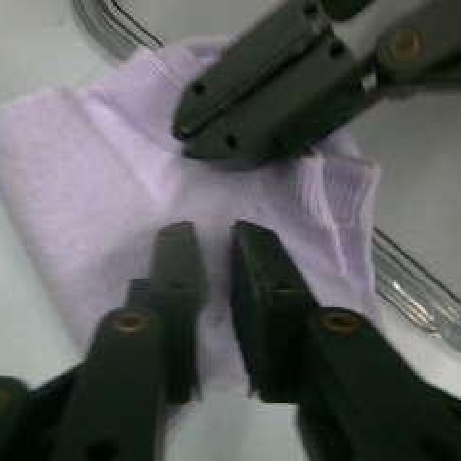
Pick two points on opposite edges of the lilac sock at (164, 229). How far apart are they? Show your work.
Actual size ≈ 8.1 cm
Edge pixels: (44, 284), (353, 143)
Apparent size = √((353 - 44)² + (284 - 143)²) = 340 px
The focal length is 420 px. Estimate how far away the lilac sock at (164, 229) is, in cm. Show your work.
Depth = focal length · actual size / apparent size = 420 · 8.1 / 340 = 10.0 cm
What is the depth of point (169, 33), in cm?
14.1
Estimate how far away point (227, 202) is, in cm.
9.7
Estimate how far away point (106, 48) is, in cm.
13.3
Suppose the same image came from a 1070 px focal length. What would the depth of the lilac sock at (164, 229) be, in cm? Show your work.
Depth = focal length · actual size / apparent size = 1070 · 8.1 / 340 = 25.5 cm
